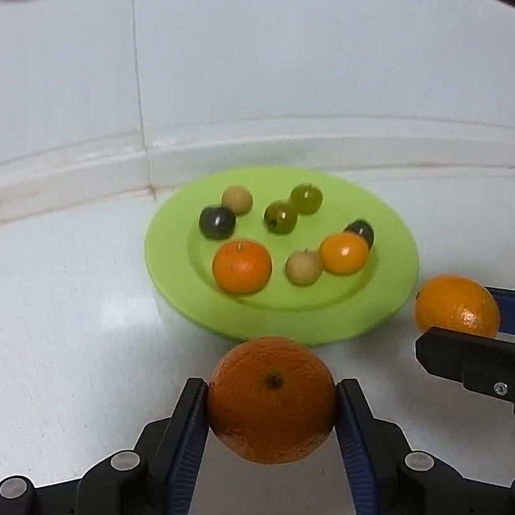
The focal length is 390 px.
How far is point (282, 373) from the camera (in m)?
0.104
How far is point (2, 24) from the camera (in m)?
0.216
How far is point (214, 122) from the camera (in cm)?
36.2
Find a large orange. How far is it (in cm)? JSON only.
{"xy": [270, 401], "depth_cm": 10.0}
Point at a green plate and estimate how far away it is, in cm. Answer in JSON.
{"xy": [330, 310], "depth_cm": 26.3}
